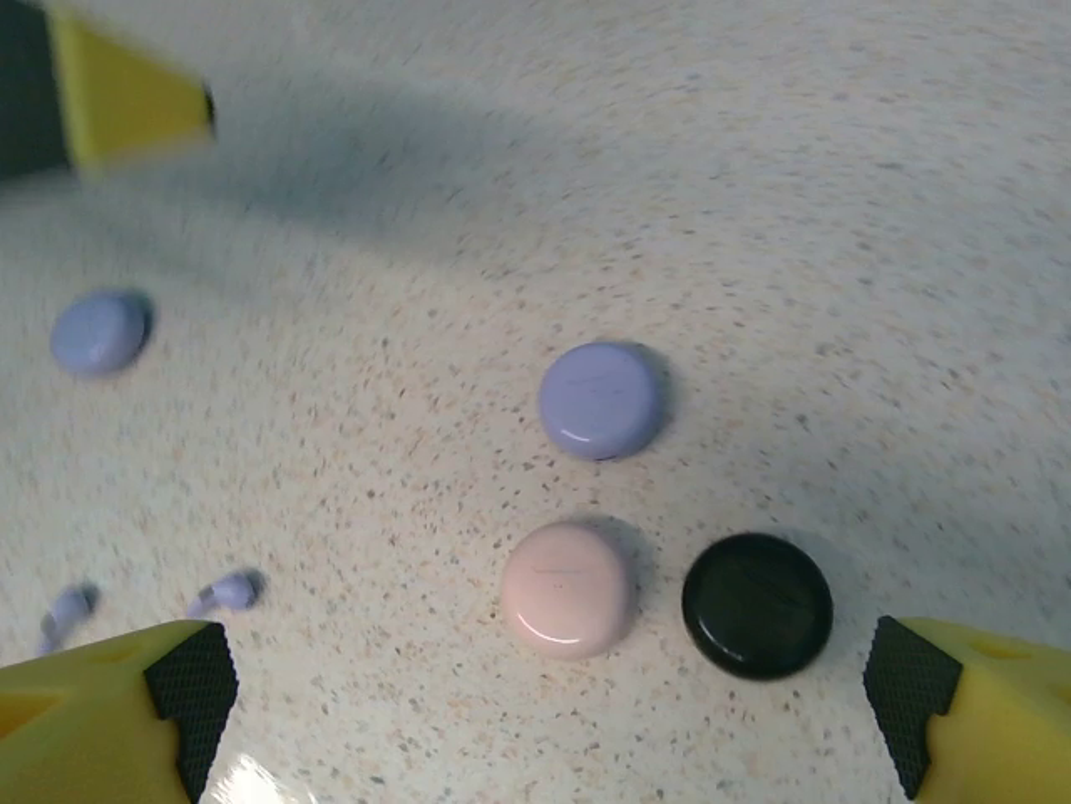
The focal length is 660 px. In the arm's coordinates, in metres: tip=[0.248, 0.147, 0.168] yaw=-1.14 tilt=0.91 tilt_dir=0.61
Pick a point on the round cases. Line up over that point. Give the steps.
Round cases: pixel (603, 399)
Going straight down, the gripper lands at: (646, 686)
Offset right in the image ≈ -0.008 m
Offset up in the image ≈ 0.103 m
Image right, in the arm's axes = (cos(yaw), sin(yaw)) = (cos(-1.14), sin(-1.14)) = (0.418, -0.909)
Image up, in the arm's axes = (-sin(yaw), cos(yaw)) = (0.909, 0.418)
Move = offset right · image right + offset up · image up = -0.008 · (0.418, -0.909) + 0.103 · (0.909, 0.418) = (0.090, 0.050) m
Goal = tip + move = (0.248, 0.147) + (0.090, 0.050) = (0.338, 0.197) m
Distance to move = √(0.090² + 0.050²) = 0.103 m
Lined up already (within 0.02 m)? 0.103 ≥ 0.02, so no
